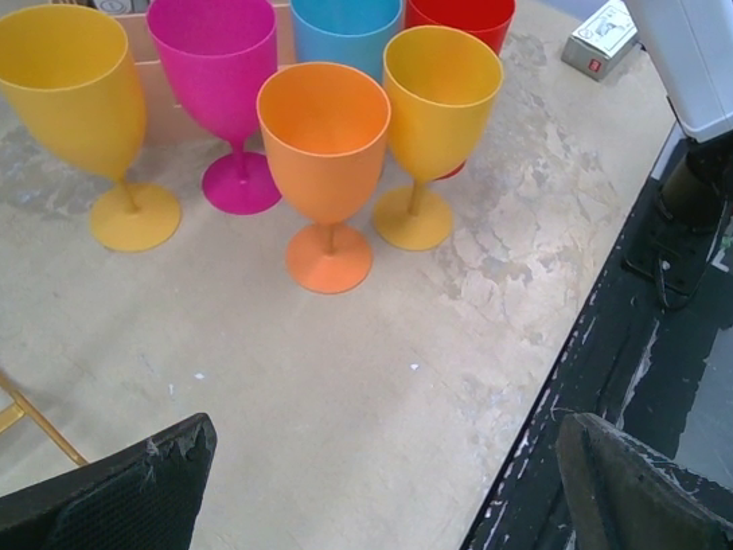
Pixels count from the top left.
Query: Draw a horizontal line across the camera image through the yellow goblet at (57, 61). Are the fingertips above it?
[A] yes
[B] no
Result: B
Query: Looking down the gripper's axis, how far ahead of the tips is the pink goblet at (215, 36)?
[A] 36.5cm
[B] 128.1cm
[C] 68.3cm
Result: A
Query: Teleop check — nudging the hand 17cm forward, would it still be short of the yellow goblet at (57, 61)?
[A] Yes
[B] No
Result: A
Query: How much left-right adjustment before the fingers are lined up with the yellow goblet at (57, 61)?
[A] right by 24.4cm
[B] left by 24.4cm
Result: B
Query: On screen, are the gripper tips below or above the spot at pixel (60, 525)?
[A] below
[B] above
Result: B
